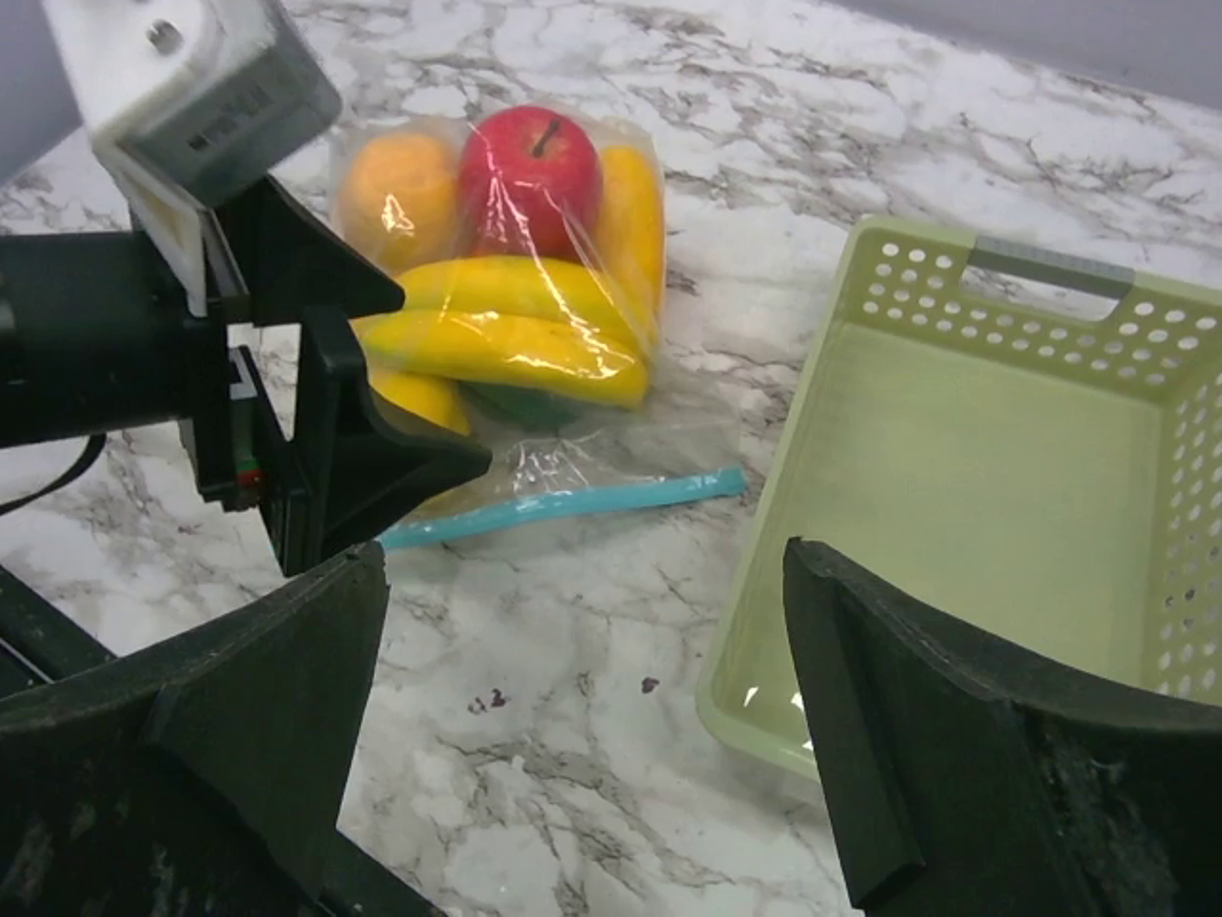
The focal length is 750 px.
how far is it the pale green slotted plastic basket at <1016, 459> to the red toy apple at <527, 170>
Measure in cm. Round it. 31 centimeters
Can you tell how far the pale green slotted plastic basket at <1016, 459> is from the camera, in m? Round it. 0.43 meters
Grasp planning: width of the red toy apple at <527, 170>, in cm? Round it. 7 centimeters
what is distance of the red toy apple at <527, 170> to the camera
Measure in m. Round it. 0.37 meters
